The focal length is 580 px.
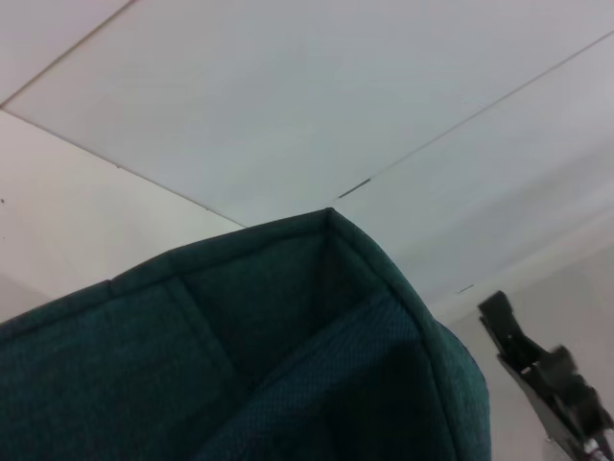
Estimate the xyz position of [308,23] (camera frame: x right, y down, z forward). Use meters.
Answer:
(0.005, -0.150, 0.420)

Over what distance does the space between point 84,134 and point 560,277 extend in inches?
58.61

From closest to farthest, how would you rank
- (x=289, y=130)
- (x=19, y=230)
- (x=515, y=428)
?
(x=19, y=230) → (x=289, y=130) → (x=515, y=428)

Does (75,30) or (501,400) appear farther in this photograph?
(501,400)

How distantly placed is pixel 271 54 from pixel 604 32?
36.5 cm

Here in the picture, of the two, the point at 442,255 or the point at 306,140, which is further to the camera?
the point at 442,255

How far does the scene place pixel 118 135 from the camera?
1.475 ft

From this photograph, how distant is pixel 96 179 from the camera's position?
0.45 metres

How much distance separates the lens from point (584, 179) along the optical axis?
969mm

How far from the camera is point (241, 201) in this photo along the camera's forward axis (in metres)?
0.60

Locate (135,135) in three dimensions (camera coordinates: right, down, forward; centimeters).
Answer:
(-12.8, -7.6, 45.6)

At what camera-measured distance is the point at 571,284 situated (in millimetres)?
1617

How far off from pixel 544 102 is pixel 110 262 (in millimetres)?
511

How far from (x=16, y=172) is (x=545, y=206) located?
88.3 centimetres

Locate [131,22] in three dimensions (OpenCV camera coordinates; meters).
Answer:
(-0.105, -0.130, 0.365)

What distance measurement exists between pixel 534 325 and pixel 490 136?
1105 mm

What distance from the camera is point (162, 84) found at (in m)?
0.42

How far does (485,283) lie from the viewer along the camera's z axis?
4.495 ft

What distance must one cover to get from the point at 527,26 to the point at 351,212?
293mm

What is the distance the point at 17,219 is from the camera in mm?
348

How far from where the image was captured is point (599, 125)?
0.79 meters

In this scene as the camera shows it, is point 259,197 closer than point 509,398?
Yes

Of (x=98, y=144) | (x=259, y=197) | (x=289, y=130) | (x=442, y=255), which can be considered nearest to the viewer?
(x=98, y=144)
